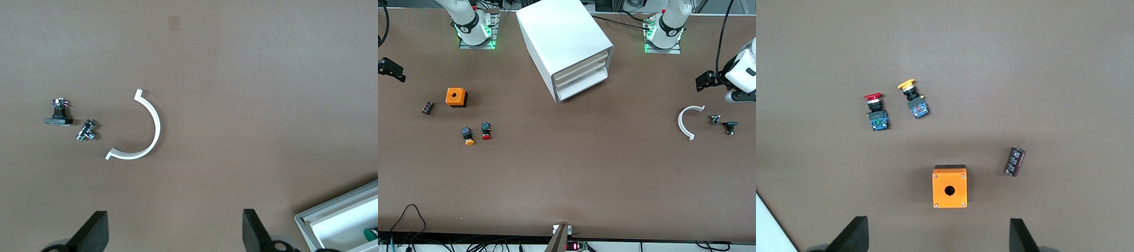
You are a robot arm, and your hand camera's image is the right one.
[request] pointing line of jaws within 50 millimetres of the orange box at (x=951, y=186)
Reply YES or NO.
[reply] NO
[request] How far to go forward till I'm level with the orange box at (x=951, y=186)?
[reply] The orange box at (x=951, y=186) is 14 inches ahead.
